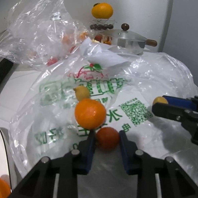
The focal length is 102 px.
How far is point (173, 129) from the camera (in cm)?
13.9
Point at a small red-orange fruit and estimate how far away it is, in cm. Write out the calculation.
Position in the image: (107, 140)
Edge pixels: (97, 141), (119, 136)
Apparent size = sqrt((119 - 97)^2 + (141 - 136)^2) = 23 px
True size ≈ 2.5 cm
Distance from the camera = focal length * true size / apparent size = 102 * 2.5 / 23 = 11.1 cm
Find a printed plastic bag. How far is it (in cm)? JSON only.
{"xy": [123, 115], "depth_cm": 15.4}
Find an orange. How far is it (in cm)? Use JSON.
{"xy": [90, 113], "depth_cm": 11.2}
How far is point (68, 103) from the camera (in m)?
0.159
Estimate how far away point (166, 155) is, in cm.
11.2
